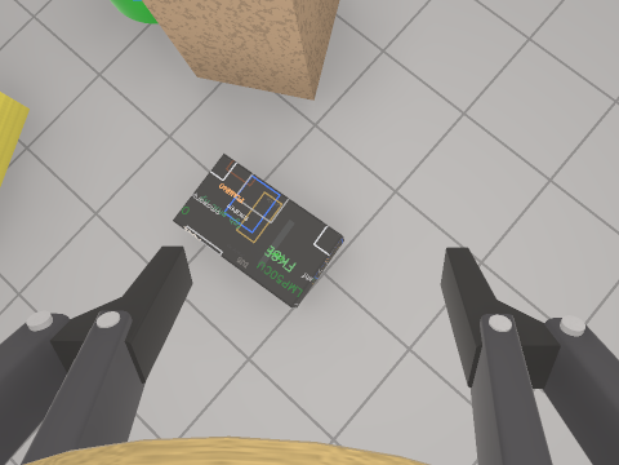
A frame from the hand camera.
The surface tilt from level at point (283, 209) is 0 degrees.
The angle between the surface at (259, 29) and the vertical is 0 degrees.
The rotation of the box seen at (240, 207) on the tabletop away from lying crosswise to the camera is 36 degrees.
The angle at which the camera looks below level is 79 degrees.
